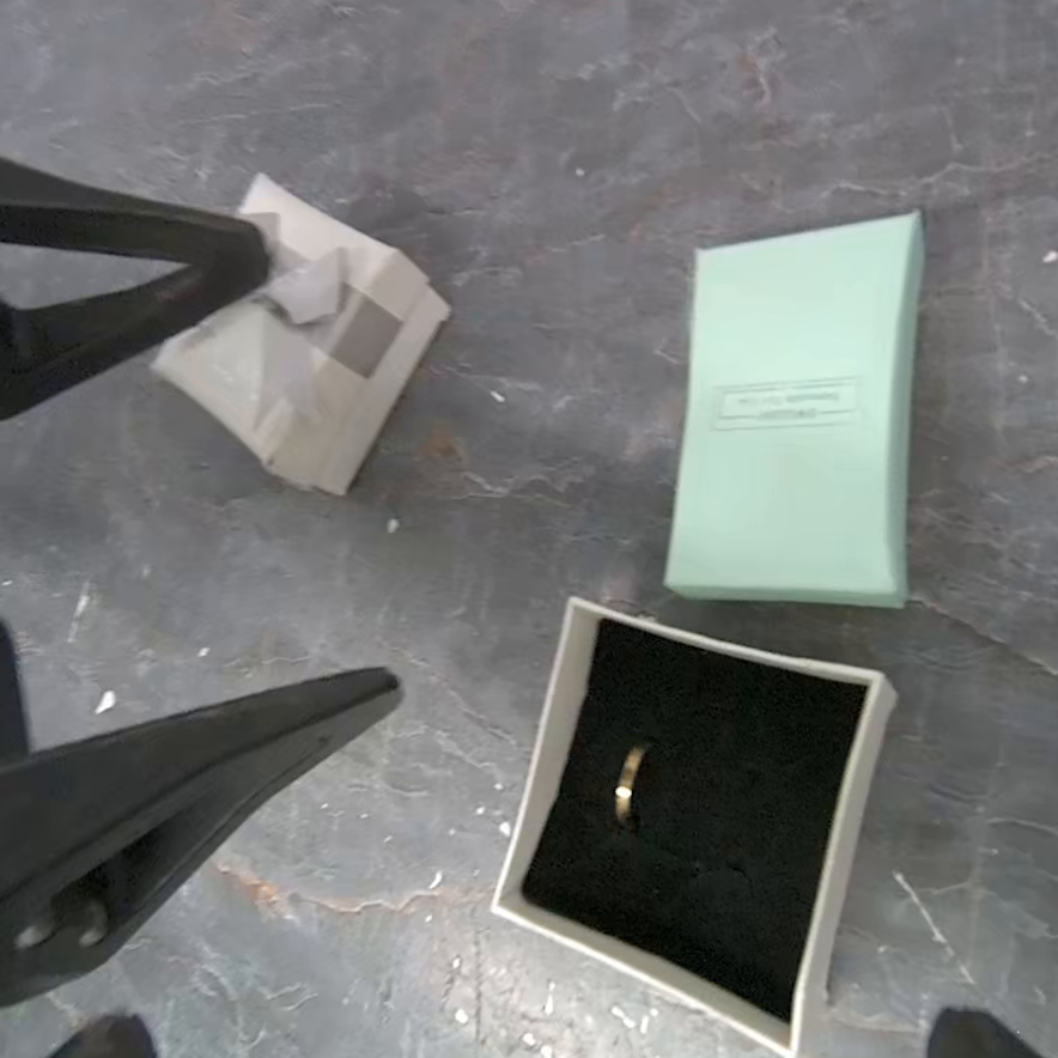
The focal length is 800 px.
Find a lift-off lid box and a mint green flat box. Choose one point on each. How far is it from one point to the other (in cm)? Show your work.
Lift-off lid box: at (845, 826), depth ≈ 16.9 cm
Mint green flat box: at (792, 414), depth ≈ 18.1 cm
Gap in the image plane ≈ 8.4 cm
Depth gap = 18.1 − 16.9 = 1.2 cm
Distance = √(gap in the image plane² + depth gap²) = √(8.4² + 1.2²) = 8.5 cm
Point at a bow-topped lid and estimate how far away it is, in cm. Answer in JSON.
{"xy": [339, 378], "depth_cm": 25.0}
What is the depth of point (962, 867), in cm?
17.5
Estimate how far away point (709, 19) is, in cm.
24.4
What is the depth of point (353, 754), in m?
0.26
